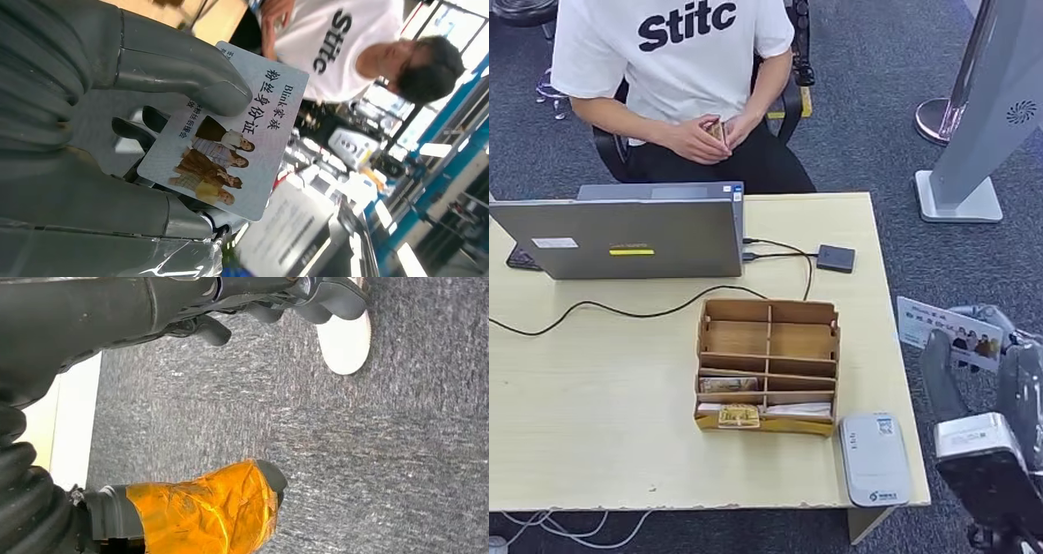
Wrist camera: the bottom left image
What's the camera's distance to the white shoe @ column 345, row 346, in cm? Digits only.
60.8
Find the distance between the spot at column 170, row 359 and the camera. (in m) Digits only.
1.029
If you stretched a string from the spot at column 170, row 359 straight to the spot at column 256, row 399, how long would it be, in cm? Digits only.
37.0
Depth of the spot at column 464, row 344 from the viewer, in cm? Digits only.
49.1
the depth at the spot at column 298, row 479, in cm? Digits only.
68.2
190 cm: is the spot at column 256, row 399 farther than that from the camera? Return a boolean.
false
